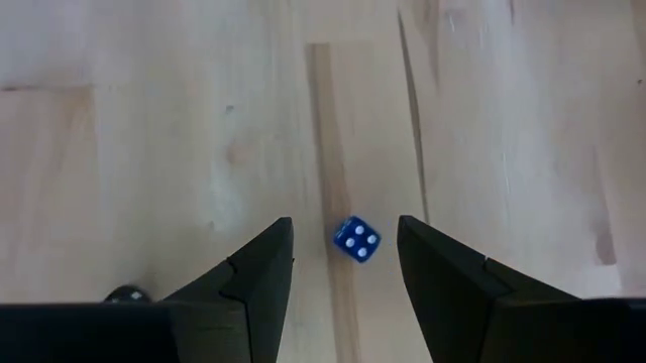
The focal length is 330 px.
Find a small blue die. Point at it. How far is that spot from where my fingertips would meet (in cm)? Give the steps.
Where the fingertips would meet: at (354, 237), depth ≈ 10.9 cm
Small blue die: at (355, 239), depth ≈ 13.0 cm
Forward = object depth − fingertip depth = 13.0 − 10.9 = 2.1 cm
Right of the fingertips ≈ 0.3 cm
Down from the fingertips ≈ 0.4 cm
Distance = √(forward² + right² + down²) = √(2.1² + 0.3² + 0.4²) = 2.2 cm
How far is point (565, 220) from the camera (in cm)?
15.0
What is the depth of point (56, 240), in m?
0.127
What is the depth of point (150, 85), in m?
0.136
